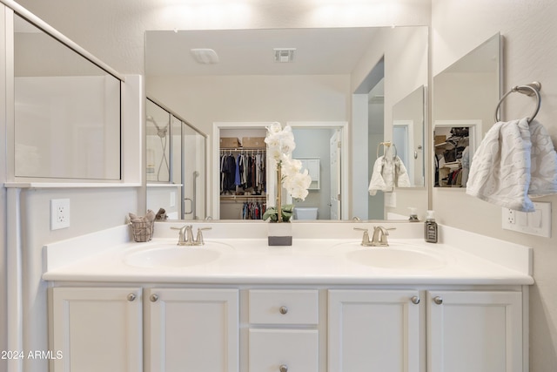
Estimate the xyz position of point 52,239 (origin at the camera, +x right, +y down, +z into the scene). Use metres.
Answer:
(-0.90, 0.21, 1.03)

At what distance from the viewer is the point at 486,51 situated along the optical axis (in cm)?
110

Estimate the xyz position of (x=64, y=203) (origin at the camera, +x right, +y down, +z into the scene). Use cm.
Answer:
(-89, 7, 108)

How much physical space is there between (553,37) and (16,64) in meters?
1.93

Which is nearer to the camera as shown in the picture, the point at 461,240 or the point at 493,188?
the point at 493,188

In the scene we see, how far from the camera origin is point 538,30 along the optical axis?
34.6 inches

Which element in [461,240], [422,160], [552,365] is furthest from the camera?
[422,160]

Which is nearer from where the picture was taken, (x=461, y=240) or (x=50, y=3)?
(x=461, y=240)

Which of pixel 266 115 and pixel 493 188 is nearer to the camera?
pixel 493 188

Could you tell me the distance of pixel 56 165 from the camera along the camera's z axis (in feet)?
3.91

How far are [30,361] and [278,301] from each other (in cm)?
95

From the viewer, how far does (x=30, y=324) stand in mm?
955

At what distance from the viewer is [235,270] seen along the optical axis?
101cm

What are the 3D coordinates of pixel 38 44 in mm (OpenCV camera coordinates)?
(-1097, -645, 1188)

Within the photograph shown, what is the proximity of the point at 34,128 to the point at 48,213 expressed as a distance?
1.32ft

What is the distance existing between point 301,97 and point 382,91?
49 cm

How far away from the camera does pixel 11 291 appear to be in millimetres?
931

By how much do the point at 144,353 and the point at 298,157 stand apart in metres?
1.19

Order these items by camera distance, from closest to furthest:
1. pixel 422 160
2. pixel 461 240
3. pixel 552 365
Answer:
pixel 552 365 → pixel 461 240 → pixel 422 160

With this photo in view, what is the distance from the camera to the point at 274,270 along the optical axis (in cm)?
101

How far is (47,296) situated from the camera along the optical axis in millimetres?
991

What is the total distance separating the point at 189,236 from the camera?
145 cm

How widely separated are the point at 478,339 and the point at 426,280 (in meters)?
0.27
